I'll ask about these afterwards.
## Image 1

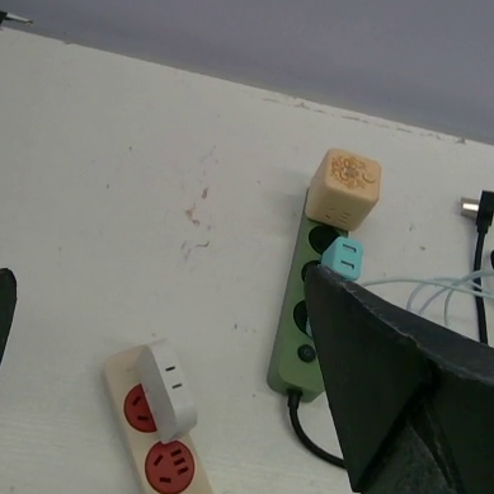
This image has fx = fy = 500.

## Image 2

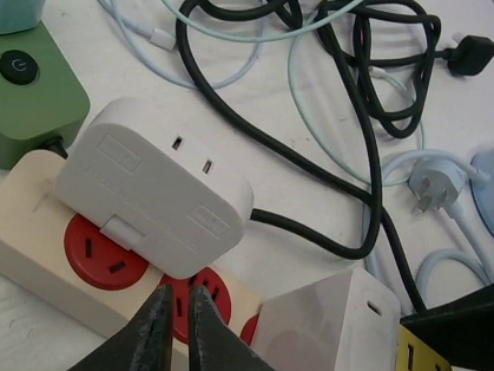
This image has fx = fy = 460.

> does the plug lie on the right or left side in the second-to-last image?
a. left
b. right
a.
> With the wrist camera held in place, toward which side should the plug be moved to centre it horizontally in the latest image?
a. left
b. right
a.
